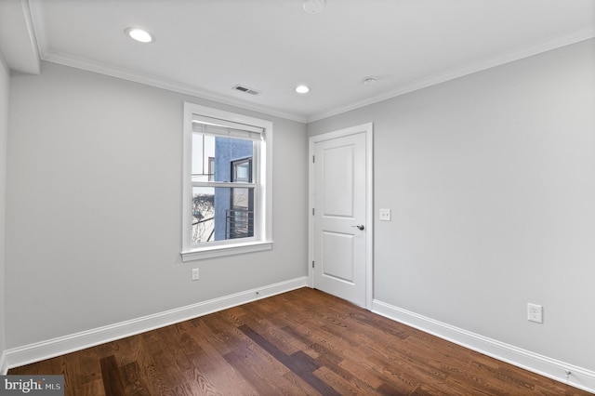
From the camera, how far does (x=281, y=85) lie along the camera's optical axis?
2.80 metres

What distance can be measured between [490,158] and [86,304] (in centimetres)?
353

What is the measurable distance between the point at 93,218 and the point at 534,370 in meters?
3.61

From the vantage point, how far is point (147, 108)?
262 cm

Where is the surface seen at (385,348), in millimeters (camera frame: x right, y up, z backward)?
(735, -1257, -2320)

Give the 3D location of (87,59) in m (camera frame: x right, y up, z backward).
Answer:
(-1.70, 1.12, -2.25)

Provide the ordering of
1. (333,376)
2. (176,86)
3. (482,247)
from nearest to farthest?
1. (333,376)
2. (482,247)
3. (176,86)

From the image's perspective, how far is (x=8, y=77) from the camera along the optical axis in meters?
2.00

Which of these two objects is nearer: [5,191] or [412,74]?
[5,191]

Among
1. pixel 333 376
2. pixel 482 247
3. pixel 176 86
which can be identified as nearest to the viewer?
pixel 333 376

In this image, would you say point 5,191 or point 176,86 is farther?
point 176,86

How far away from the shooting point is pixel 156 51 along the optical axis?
2145 mm

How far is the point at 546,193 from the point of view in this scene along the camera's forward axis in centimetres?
199

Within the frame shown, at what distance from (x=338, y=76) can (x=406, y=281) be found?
2.11 m

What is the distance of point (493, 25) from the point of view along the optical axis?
71.4 inches

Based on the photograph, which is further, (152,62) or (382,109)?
(382,109)

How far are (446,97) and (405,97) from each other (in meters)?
0.41

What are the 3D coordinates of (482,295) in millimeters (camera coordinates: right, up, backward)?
(1531, -802, -2289)

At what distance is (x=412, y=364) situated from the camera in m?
2.09

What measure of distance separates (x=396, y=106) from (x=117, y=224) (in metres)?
2.92

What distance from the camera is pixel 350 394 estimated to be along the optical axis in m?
1.77

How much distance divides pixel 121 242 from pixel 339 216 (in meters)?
2.35

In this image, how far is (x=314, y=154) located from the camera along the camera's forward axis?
3.83 meters
